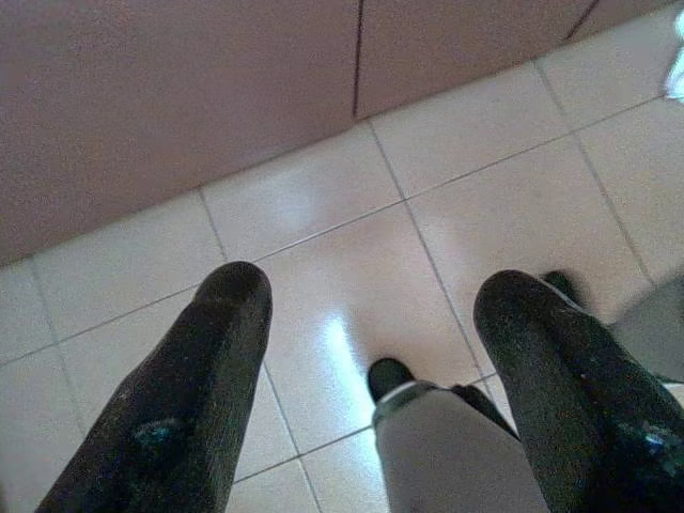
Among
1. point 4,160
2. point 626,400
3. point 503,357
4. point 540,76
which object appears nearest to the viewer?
point 626,400

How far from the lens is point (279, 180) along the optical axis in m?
0.678

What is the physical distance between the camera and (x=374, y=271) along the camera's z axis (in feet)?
2.182

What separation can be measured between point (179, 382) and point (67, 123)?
0.441m

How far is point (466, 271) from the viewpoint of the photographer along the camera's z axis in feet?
2.184

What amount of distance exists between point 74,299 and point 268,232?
0.313 meters

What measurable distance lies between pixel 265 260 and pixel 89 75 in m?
0.357

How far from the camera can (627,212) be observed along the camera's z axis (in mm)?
677

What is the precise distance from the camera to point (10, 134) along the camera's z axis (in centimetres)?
38.9

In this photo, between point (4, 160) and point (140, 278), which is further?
point (140, 278)

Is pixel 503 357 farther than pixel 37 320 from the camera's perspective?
No

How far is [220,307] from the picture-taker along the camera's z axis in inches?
3.04

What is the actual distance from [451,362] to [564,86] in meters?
0.486

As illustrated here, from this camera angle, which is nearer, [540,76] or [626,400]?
[626,400]

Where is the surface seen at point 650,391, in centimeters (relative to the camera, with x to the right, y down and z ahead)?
(4.3, 2.0, 6.1)

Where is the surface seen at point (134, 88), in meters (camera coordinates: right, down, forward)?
(-0.193, -0.151, 0.395)

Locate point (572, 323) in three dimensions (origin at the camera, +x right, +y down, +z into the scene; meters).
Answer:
(0.039, 0.012, 0.074)

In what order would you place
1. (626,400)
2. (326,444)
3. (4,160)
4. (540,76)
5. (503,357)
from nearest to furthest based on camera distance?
1. (626,400)
2. (503,357)
3. (4,160)
4. (326,444)
5. (540,76)

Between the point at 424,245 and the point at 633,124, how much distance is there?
396 mm

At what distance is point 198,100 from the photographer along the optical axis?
45.2 centimetres

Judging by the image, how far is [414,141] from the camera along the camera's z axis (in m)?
0.693

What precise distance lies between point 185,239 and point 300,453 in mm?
362

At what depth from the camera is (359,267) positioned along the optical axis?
66.7cm
